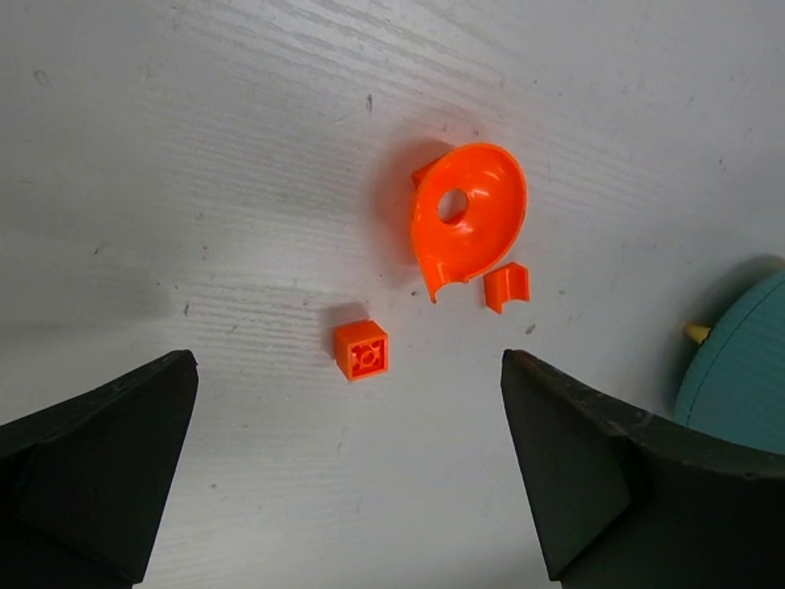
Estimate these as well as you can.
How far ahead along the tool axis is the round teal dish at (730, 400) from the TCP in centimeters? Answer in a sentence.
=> I'd say 4.6 cm.
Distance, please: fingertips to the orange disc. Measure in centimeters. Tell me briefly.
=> 6.4 cm.
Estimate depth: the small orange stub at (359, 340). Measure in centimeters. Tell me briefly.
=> Estimated at 18.4 cm.
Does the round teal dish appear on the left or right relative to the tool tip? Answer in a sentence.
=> I'd say right.
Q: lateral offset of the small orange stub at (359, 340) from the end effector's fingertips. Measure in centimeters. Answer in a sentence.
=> It comes to 0.4 cm to the right.
